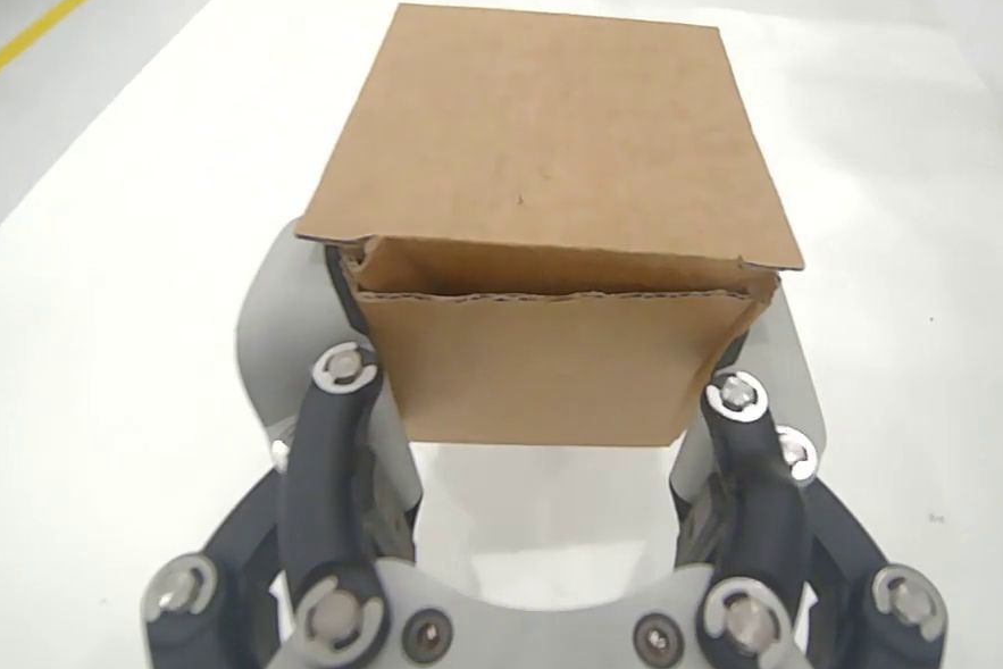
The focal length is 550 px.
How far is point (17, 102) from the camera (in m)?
1.447
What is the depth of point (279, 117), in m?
0.343
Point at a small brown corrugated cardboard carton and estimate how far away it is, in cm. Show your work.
Position in the image: (552, 212)
Opposite edges: (304, 216), (796, 245)
Apparent size = √((796 - 304)² + (245 - 216)²) = 493 px
Real size ≈ 8.0 cm
Depth = focal length × real size / apparent size = 550 × 8.0 / 493 = 8.9 cm
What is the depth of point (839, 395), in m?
0.224
